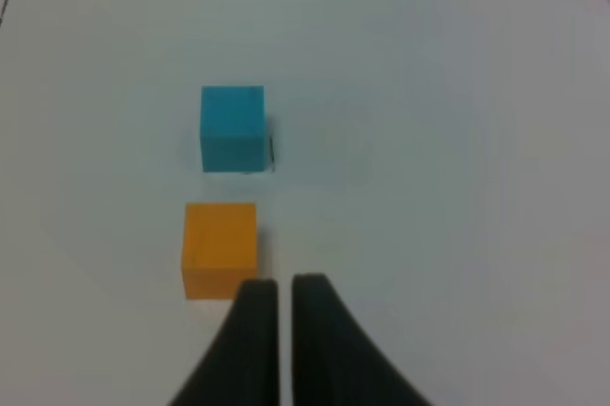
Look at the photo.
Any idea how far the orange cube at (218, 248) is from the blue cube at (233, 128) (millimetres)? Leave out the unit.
84
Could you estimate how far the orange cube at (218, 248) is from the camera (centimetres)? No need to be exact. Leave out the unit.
37
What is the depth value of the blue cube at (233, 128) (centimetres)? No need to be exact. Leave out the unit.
42
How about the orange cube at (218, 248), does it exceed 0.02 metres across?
Yes.
